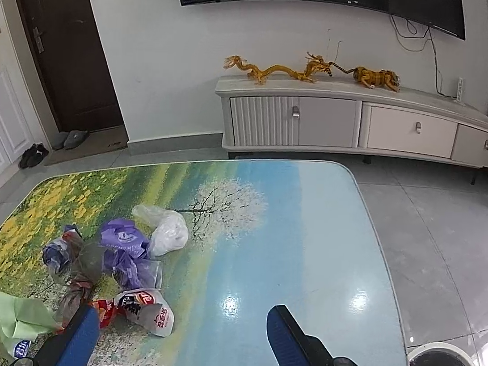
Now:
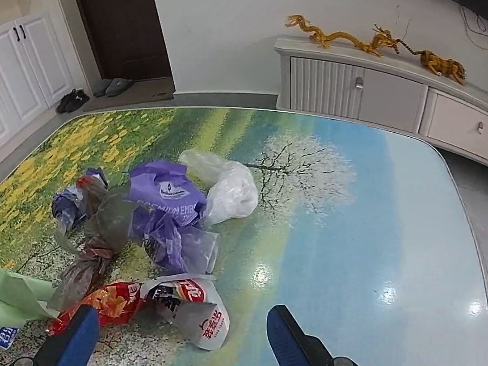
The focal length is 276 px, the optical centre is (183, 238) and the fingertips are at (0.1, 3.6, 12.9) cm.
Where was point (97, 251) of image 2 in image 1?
[81, 284]
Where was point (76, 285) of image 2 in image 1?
[69, 308]
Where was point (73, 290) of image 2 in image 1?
[68, 311]
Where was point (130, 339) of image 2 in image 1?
[111, 338]
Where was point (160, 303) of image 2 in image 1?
[127, 310]
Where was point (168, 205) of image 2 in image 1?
[124, 246]
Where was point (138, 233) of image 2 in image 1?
[108, 267]
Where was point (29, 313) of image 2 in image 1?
[41, 327]
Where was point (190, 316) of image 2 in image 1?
[148, 316]
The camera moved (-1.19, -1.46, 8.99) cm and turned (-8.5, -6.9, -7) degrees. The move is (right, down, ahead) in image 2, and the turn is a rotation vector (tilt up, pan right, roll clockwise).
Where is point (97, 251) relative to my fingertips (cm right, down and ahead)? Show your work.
Match in image 1: (81, 284)
Lens distortion: too large to triangulate
Depth by eye ≈ 20.0 cm
Right of the camera ≈ -6.4 cm
Down from the camera ≈ 1.0 cm
From the fingertips = (right, down, depth) - fingertips = (-6.4, 1.0, 20.0) - (0.1, 3.6, 12.9) = (-6.5, -2.6, 7.1) cm
If I closed now, would that point be between the fingertips? no
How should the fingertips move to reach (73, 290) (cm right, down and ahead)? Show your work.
Match in image 1: (68, 311)
Lens distortion: too large to triangulate
Depth by eye ≈ 17.0 cm
Right of the camera ≈ -7.3 cm
Down from the camera ≈ 3.4 cm
From the fingertips = (right, down, depth) - fingertips = (-7.3, 3.4, 17.0) - (0.1, 3.6, 12.9) = (-7.4, -0.2, 4.1) cm
If I closed now, would that point be between the fingertips? no
